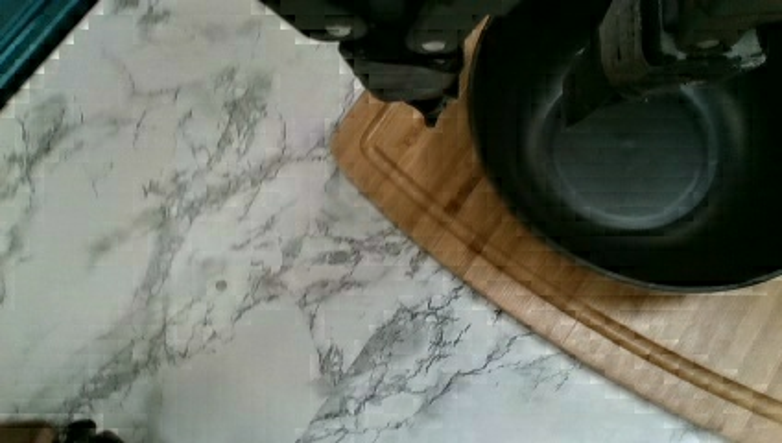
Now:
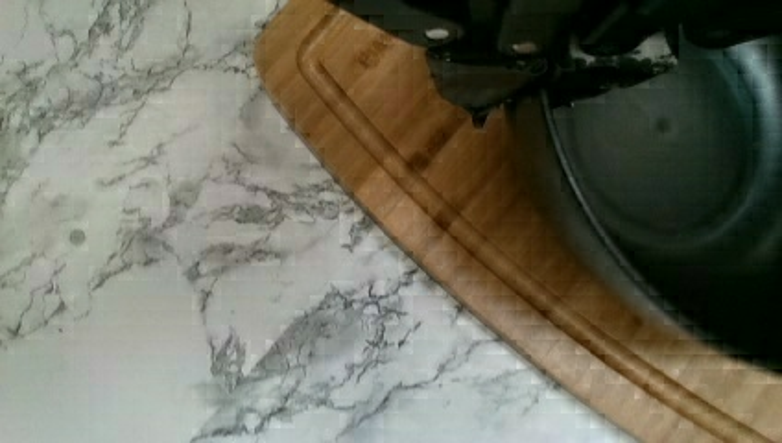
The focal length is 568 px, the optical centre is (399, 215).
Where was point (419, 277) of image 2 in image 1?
[465, 291]
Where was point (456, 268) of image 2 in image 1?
[489, 280]
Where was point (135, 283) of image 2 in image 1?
[263, 314]
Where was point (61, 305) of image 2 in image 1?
[214, 333]
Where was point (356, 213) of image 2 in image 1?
[413, 248]
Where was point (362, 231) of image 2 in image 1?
[419, 261]
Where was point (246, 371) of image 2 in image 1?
[344, 370]
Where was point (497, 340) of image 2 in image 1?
[529, 334]
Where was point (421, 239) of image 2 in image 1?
[460, 261]
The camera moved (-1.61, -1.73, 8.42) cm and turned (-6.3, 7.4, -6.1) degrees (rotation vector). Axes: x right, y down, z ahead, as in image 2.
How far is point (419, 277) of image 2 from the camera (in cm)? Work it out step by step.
In image 1: (465, 291)
Lens distortion: small
With the camera's turn undone = (465, 291) rotated by (6.3, -7.4, 6.1) degrees = (386, 230)
Parallax in y = 230 − 277 = -47 px
Pixels from centre = 230 − 215 = 15 px
Depth = (focal length × move down − pixels from centre × move ahead) / parallax = (568 × (-1.73) − 15 × 8.42) / (-47) = (-982.64 − 126.3) / (-47) = -1108.94 / (-47) = 23.6 cm
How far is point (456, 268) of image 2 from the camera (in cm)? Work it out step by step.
In image 1: (489, 280)
Lens distortion: small
With the camera's turn undone = (489, 280) rotated by (6.3, -7.4, 6.1) degrees = (411, 222)
Parallax in y = 222 − 268 = -46 px
Pixels from centre = 222 − 215 = 7 px
Depth = (focal length × move down − pixels from centre × move ahead) / parallax = (568 × (-1.73) − 7 × 8.42) / (-46) = (-982.64 − 58.94) / (-46) = -1041.58 / (-46) = 22.6 cm
